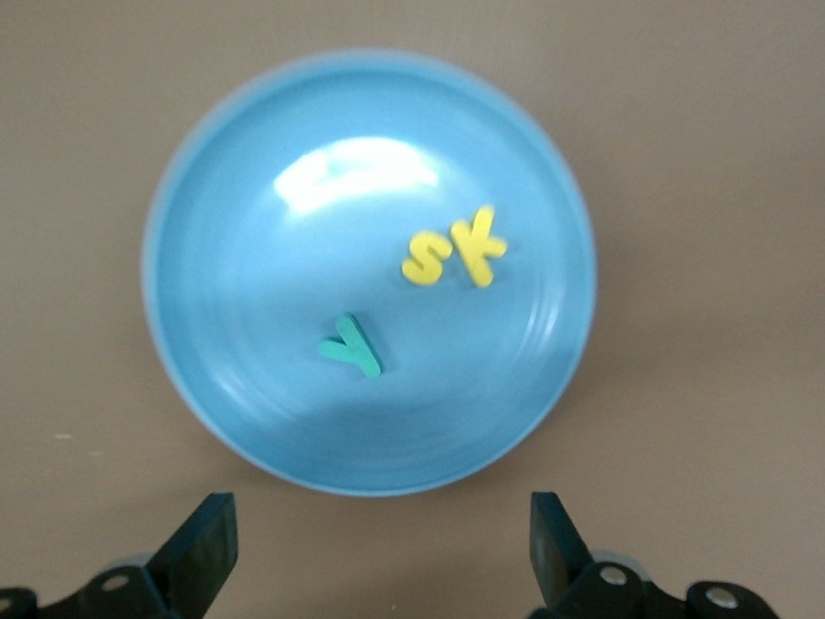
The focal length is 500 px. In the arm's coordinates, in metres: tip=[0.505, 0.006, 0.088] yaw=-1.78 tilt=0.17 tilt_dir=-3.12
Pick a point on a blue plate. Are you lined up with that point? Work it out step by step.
Blue plate: pixel (359, 373)
Spot straight below the gripper: (388, 394)
Gap right in the image ≈ -0.015 m
Gap up in the image ≈ 0.011 m
Image right, in the arm's axes = (cos(yaw), sin(yaw)) = (cos(-1.78), sin(-1.78)) = (-0.208, -0.978)
Image up, in the arm's axes = (-sin(yaw), cos(yaw)) = (0.978, -0.208)
Move = gap right × image right + gap up × image up = -0.015 × (-0.208, -0.978) + 0.011 × (0.978, -0.208) = (0.014, 0.012) m
Target = tip + move = (0.505, 0.006) + (0.014, 0.012) = (0.519, 0.018) m
Length of the move = √(0.014² + 0.012²) = 0.018 m
Lined up (within 0.02 m)? 0.018 < 0.02, so yes
